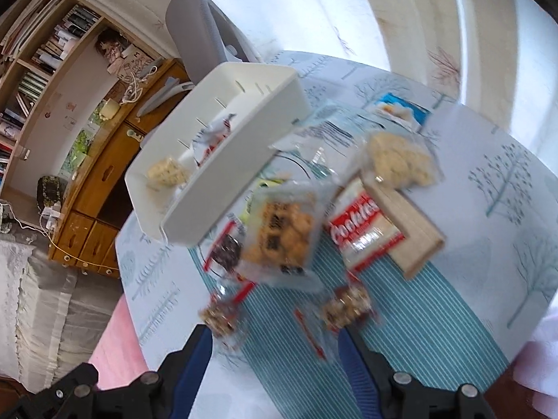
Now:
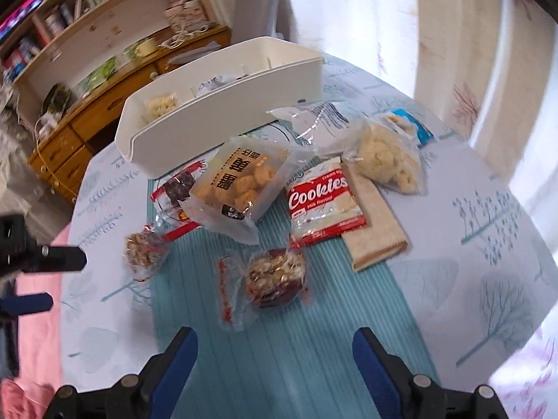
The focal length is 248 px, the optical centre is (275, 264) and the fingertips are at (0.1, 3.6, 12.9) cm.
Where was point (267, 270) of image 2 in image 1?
[340, 310]
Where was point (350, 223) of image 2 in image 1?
[391, 241]
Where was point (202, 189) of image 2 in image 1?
[253, 253]
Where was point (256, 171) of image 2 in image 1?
[294, 222]
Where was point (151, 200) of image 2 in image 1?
[203, 270]
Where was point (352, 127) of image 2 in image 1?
[359, 142]
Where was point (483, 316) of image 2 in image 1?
[521, 277]
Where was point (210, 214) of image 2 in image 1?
[270, 274]
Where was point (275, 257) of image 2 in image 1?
[341, 295]
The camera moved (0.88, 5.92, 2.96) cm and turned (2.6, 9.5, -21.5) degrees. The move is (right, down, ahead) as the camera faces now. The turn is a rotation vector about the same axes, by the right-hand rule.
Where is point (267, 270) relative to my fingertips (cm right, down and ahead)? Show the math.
In image 1: (340, 310)
Lens distortion: small
With the camera's turn undone = (340, 310) rotated by (-2.6, -9.5, 21.5) degrees = (276, 333)
Shift in y = 333 - 270 = 63 px
Pixels from centre = 333 - 264 = 69 px
Depth = (focal length * move down - pixels from centre * move ahead) / shift = (248 * 5.92 - 69 * 2.96) / 63 = (1468.16 - 204.24) / 63 = 1263.92 / 63 = 20.1 cm
Right of the camera = (x - centre x) * depth / focal length = (267 - 275) * 20.1 / 248 = -0.6 cm
Down from the camera = (y - centre y) * depth / focal length = (270 - 264) * 20.1 / 248 = 0.5 cm
From the fingertips = (right, down, depth) - fingertips = (-0.6, 0.5, 20.1) - (0.1, 3.6, 12.9) = (-0.7, -3.1, 7.2) cm
Between the fingers? no
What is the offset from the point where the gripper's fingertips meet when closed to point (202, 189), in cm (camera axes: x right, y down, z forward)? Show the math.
In image 1: (253, 253)
Lens distortion: too large to triangulate
Depth by eye ~ 23.2 cm
Right of the camera ~ -7.2 cm
Down from the camera ~ -7.4 cm
From the fingertips = (right, down, depth) - fingertips = (-7.2, -7.4, 23.2) - (0.1, 3.6, 12.9) = (-7.3, -11.0, 10.3) cm
Between the fingers? no
